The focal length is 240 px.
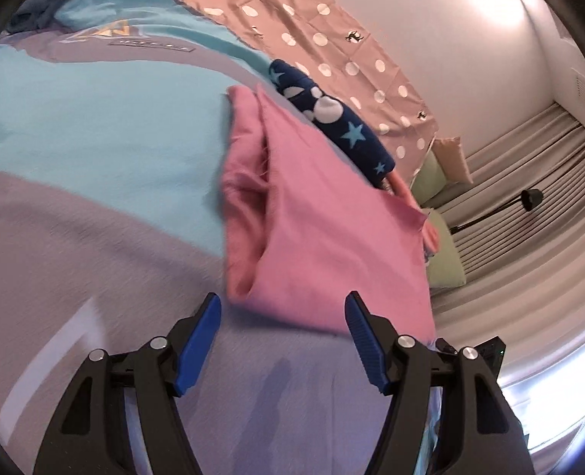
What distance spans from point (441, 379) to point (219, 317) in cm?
10.3

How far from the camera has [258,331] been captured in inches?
4.68

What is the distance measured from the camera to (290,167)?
0.615 feet

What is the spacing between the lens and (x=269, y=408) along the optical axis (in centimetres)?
9.8

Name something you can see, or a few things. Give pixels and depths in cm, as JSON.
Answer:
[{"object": "bed", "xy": [97, 236], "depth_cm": 8.2}, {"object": "pink garment", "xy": [326, 236], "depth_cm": 19.1}]

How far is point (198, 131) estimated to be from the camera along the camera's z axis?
0.526 feet

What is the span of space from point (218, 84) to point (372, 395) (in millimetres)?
354

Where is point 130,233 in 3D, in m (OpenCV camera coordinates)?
(-0.079, -0.002, 0.095)

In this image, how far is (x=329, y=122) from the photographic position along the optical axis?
1.406ft

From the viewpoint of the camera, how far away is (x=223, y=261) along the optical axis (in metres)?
0.13

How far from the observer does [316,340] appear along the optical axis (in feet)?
0.47

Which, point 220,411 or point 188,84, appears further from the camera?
point 188,84

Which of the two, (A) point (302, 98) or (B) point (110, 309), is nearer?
(B) point (110, 309)

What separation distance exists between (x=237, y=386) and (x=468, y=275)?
1.47 m

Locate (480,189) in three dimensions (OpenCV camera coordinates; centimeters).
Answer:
(130.7, -33.1, 120.8)

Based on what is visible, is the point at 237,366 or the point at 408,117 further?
the point at 408,117

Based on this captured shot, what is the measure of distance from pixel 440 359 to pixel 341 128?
0.46 m

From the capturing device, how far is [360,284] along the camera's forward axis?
21.0 cm
